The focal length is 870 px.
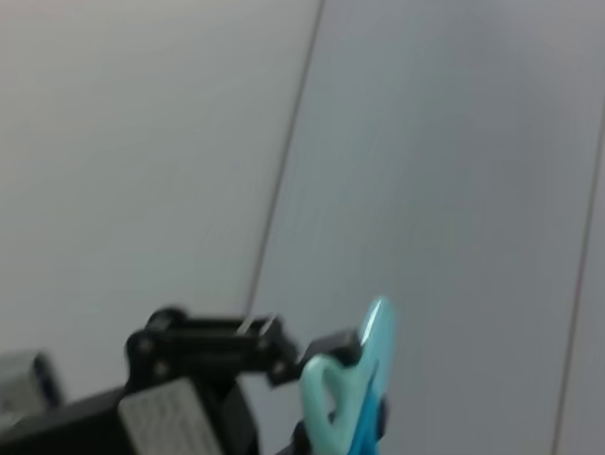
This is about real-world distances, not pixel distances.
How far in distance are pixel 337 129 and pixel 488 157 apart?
0.238 m

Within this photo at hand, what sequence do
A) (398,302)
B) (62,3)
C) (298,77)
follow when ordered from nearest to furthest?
(398,302) < (62,3) < (298,77)

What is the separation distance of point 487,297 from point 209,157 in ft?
1.306

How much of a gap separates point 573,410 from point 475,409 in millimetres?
83

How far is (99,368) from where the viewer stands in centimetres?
87.4

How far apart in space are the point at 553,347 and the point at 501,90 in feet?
0.818

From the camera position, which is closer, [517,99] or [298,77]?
[517,99]

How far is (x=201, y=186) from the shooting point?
969 mm

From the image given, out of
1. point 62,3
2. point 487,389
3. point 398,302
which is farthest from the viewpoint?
point 62,3

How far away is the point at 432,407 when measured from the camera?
69.7cm

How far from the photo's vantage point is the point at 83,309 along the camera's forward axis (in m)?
0.885

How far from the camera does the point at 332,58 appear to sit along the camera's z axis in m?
1.020

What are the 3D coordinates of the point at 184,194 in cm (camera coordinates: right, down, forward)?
(-13.0, -3.6, 95.7)

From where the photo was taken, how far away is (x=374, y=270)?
2.682 feet

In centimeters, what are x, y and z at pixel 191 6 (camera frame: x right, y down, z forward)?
(-12.4, -24.8, 98.3)

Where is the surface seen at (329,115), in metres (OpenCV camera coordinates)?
(0.030, -0.126, 0.984)

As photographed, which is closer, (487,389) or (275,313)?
(487,389)

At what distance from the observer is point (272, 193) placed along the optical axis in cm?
101.3

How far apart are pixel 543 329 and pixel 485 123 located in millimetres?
212

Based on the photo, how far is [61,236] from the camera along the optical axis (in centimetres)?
88.3

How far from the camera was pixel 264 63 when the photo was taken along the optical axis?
1.023 meters

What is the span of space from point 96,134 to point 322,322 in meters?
0.310

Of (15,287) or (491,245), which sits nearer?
(491,245)
